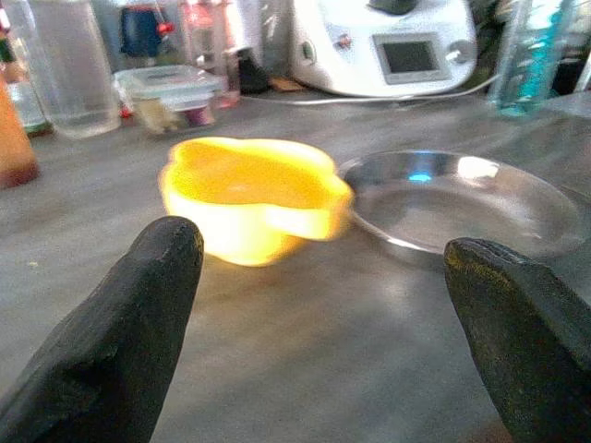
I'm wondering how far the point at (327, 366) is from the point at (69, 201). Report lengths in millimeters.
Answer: 263 millimeters
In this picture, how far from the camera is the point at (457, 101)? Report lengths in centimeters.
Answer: 62.7 centimeters
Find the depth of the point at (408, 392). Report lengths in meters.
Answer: 0.167 meters
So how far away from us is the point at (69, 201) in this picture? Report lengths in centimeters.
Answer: 31.5 centimeters
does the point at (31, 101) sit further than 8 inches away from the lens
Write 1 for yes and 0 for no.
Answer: 1
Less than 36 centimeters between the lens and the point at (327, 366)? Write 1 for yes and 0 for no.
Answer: 1
